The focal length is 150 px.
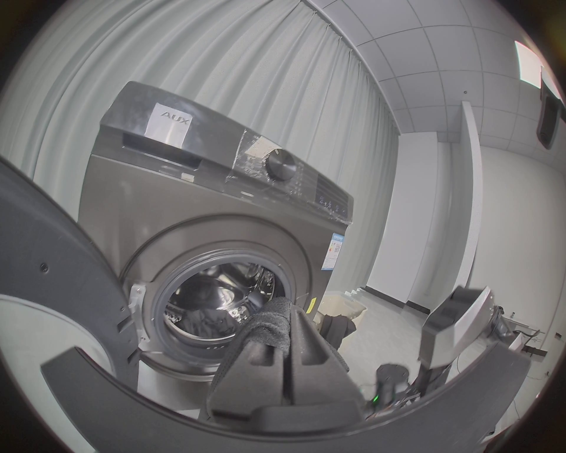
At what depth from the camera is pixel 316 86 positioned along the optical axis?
95.1 cm

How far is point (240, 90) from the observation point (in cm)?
65.9

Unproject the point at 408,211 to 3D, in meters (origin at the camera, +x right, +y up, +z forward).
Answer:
(2.004, 0.236, 2.016)

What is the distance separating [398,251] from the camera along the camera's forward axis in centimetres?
203.4

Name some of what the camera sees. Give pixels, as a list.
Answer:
- cloth (268,324)

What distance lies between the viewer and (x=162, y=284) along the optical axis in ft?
0.673

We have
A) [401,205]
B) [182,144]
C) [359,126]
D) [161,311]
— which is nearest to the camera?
[182,144]

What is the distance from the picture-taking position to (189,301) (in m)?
0.541

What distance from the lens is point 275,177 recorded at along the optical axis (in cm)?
26.1

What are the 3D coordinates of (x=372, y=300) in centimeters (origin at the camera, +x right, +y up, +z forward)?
(131.8, -109.9, 192.3)

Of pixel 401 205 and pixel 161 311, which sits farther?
pixel 401 205

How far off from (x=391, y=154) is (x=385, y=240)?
4.694ft

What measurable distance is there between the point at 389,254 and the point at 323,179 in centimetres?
243.8

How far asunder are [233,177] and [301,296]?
0.357 meters

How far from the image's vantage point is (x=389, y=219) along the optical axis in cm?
222.0

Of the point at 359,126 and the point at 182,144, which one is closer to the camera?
the point at 182,144

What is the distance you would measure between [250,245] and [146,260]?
18.5 cm

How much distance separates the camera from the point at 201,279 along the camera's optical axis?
1.722 feet
